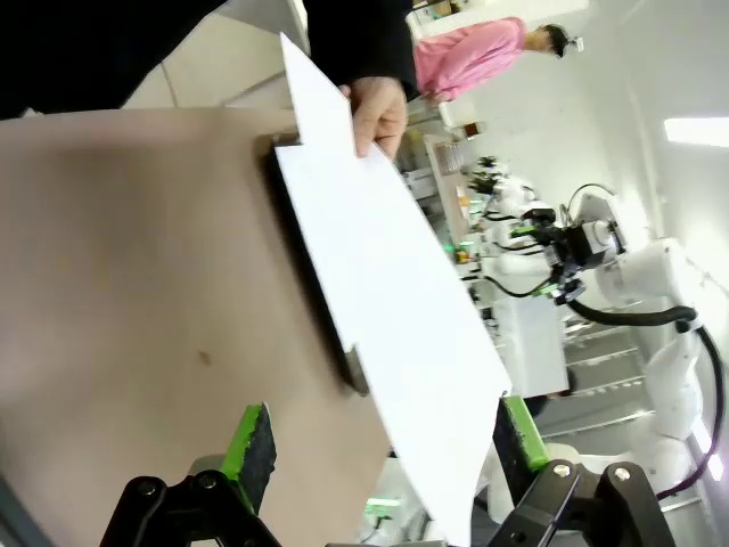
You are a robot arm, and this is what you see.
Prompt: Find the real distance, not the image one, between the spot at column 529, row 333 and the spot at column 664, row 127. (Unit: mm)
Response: 2169 mm

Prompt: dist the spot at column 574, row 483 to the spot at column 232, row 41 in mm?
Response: 2683 mm

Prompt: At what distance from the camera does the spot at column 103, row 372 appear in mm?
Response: 249 mm

